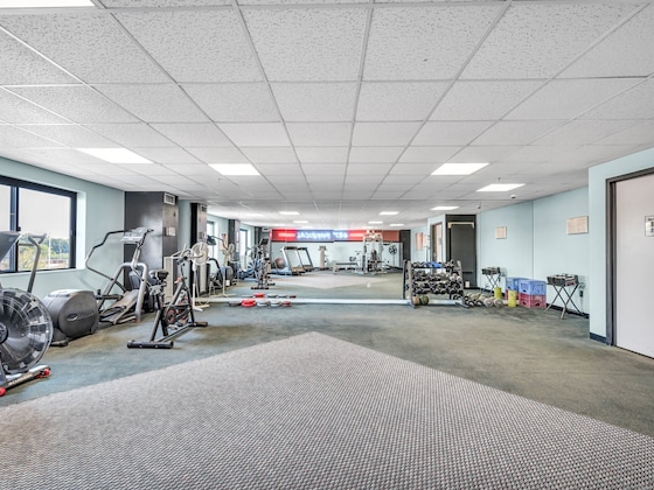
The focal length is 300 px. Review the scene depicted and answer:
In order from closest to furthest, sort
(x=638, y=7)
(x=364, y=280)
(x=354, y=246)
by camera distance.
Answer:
1. (x=638, y=7)
2. (x=364, y=280)
3. (x=354, y=246)

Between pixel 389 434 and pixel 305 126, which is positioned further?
pixel 305 126

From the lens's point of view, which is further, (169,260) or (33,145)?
(169,260)

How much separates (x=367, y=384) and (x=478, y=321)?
11.2 feet

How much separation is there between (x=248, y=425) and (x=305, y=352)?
60.7 inches

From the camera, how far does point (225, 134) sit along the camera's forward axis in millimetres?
3223

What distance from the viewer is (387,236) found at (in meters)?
19.4

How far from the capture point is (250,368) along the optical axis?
123 inches

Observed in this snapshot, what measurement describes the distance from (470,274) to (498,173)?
5.60 meters

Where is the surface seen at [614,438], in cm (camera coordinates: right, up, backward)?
(186, -125, -200)

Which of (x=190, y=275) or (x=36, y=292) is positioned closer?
(x=36, y=292)

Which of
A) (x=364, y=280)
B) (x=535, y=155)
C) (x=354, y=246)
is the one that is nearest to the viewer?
(x=535, y=155)

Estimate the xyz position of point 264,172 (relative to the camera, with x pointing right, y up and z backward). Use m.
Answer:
(-0.99, 1.16, -4.80)

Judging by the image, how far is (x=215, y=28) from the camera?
164 centimetres

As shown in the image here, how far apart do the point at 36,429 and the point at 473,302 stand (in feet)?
22.9

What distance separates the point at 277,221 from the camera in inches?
512

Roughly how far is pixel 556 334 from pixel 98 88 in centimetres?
611

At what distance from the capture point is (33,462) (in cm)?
172

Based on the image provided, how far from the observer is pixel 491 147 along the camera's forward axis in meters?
3.61

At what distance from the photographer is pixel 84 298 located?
13.5 feet

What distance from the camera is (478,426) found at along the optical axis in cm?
210

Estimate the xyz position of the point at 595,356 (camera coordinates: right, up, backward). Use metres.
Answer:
(3.12, -1.30, -3.59)

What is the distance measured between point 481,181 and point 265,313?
15.2 feet
